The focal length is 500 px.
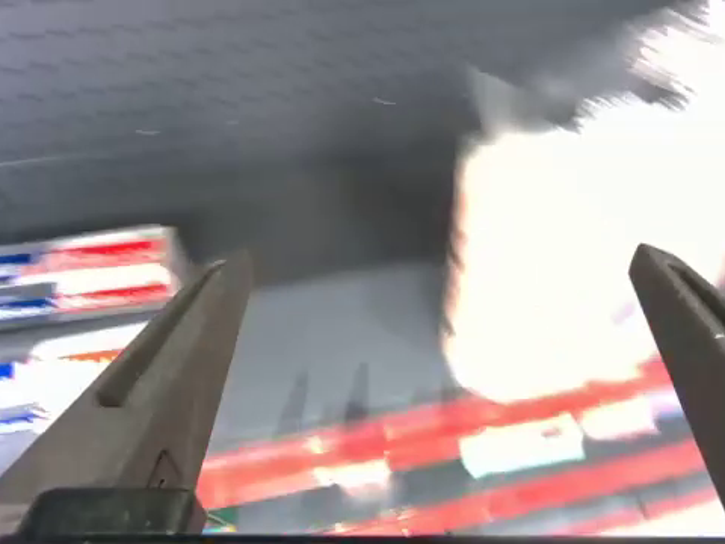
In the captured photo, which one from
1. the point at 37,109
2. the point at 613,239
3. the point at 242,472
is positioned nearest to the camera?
the point at 613,239

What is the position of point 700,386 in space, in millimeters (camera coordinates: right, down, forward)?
(68, 23, 92)

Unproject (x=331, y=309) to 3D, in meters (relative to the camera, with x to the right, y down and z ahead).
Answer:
(-0.025, 0.032, 0.423)

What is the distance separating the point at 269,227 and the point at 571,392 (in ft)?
1.007

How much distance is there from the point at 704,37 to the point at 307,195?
35.5 cm

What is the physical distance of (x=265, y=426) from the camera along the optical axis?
0.364m

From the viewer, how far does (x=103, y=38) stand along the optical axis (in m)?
0.424

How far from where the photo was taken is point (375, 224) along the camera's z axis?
47.6 cm

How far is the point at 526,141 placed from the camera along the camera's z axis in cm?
22.7

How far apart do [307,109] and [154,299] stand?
0.754 feet

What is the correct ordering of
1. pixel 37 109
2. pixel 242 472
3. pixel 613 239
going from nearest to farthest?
pixel 613 239 < pixel 242 472 < pixel 37 109

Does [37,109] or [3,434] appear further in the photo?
[37,109]

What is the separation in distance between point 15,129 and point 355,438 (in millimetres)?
407

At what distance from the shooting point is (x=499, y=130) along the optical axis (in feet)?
0.774

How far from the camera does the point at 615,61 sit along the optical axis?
24.7 centimetres

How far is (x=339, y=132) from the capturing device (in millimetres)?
510

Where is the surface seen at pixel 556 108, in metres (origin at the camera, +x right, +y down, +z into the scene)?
(0.102, -0.086, 0.251)

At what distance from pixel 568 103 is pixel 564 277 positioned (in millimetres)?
91

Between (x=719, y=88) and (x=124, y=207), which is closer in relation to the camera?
(x=719, y=88)

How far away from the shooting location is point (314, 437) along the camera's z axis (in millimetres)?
356

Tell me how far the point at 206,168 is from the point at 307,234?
0.140 meters

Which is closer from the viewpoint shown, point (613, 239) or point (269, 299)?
point (613, 239)

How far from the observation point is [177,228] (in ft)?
1.607
